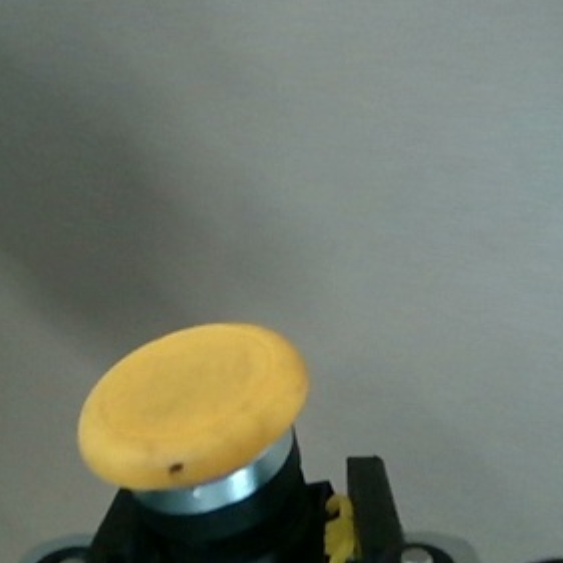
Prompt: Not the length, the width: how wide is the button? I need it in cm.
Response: roughly 3.9 centimetres

